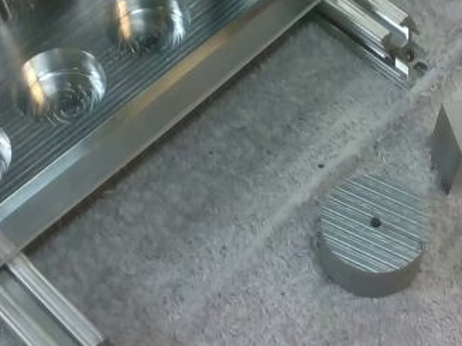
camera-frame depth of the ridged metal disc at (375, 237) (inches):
15.0
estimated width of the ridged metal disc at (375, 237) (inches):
1.8
